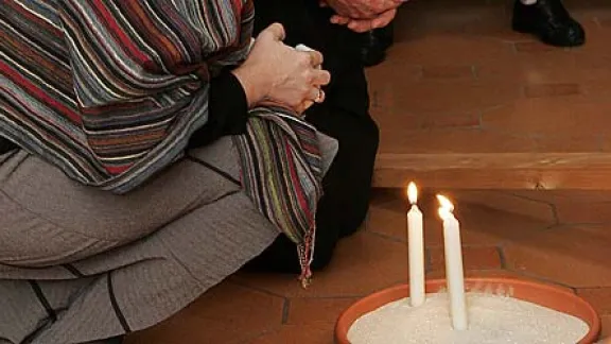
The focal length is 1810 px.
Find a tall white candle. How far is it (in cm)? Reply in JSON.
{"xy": [453, 264], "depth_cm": 245.2}
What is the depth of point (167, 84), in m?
2.508
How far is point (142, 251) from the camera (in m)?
2.666
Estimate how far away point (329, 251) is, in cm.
323.6
